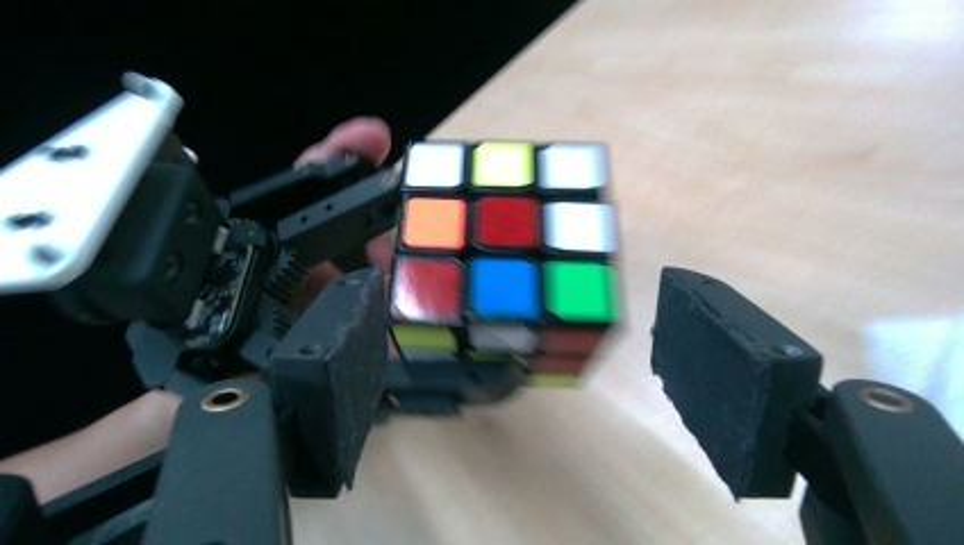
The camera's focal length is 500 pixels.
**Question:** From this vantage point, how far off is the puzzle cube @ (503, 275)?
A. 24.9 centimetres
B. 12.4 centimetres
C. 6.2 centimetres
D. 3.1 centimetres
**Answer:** B.

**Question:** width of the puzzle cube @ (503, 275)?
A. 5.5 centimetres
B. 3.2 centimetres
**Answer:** A.

